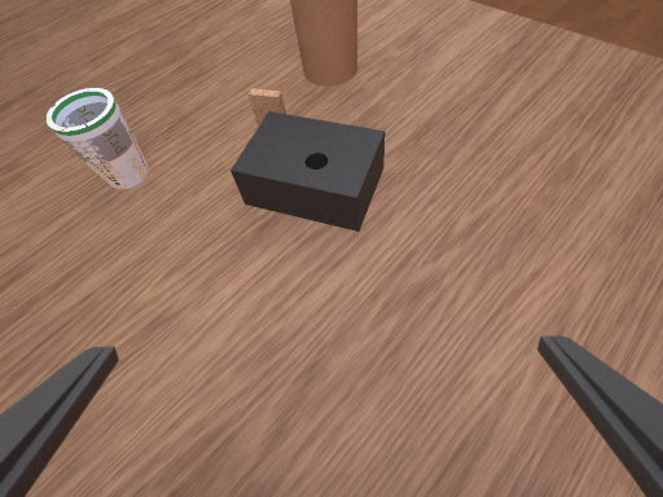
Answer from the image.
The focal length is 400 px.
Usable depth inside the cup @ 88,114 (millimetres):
73 millimetres
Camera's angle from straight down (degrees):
33 degrees
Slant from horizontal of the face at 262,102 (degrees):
90 degrees
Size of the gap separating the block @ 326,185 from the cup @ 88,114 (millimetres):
107 millimetres
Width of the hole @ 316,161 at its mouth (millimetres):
19 millimetres
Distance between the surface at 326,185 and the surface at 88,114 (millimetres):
234 millimetres
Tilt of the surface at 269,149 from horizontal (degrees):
0 degrees
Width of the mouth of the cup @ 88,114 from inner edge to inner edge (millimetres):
47 millimetres
